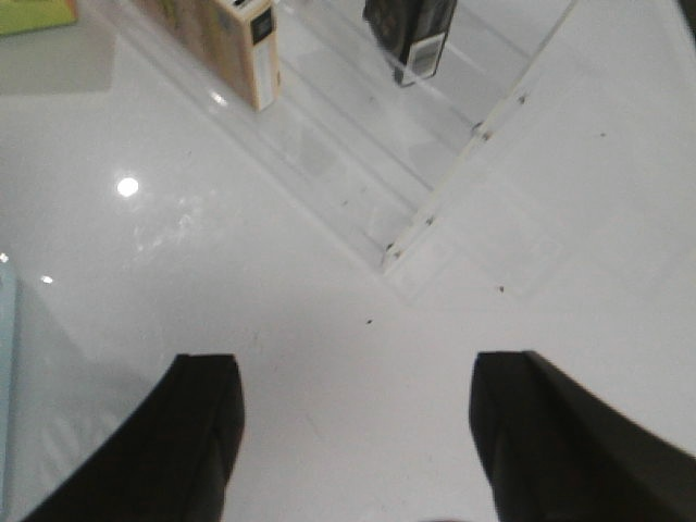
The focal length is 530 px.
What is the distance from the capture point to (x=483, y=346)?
334 mm

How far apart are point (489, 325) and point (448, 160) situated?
0.393 feet

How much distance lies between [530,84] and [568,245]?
131mm

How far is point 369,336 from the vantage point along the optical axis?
1.089ft

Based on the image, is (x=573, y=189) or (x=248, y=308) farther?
(x=573, y=189)

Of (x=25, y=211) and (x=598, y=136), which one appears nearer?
(x=25, y=211)

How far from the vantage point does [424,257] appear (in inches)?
13.87

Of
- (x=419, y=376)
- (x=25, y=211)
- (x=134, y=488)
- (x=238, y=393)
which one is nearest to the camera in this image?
(x=134, y=488)

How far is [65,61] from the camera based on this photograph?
0.393 m

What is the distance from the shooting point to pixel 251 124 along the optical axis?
381 millimetres

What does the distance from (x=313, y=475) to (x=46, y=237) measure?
0.223 meters

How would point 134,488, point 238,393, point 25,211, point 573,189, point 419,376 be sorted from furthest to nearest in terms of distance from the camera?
point 573,189, point 25,211, point 419,376, point 238,393, point 134,488

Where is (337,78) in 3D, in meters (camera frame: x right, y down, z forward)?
(-0.005, -0.126, 0.399)

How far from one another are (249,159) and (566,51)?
0.260 metres

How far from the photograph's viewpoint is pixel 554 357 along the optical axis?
0.333m

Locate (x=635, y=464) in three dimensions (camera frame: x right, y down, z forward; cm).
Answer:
(3.9, 2.9, 7.2)

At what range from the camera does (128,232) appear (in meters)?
0.348

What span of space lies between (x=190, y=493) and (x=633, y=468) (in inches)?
2.35

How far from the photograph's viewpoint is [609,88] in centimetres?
41.1

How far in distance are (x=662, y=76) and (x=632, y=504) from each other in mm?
441

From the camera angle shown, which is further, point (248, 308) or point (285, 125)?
point (285, 125)

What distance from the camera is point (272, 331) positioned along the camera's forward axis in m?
0.330

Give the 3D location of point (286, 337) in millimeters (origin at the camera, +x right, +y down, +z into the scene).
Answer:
(-36, 55, 329)
